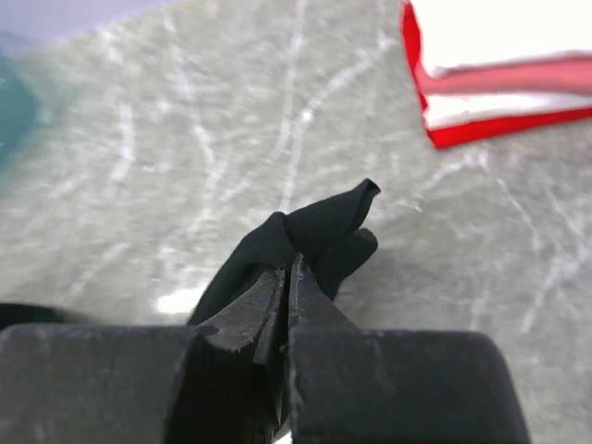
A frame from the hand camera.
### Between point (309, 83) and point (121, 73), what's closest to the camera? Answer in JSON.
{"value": "point (309, 83)"}

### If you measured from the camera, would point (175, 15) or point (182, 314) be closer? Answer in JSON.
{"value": "point (182, 314)"}

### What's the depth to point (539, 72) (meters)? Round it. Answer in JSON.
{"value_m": 0.33}

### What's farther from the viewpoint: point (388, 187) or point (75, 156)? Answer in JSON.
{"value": "point (75, 156)"}

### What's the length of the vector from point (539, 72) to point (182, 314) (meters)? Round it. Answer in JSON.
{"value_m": 0.45}

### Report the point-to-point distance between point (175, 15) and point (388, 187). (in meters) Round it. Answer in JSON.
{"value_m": 0.45}

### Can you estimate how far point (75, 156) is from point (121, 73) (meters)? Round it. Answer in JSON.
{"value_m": 0.15}

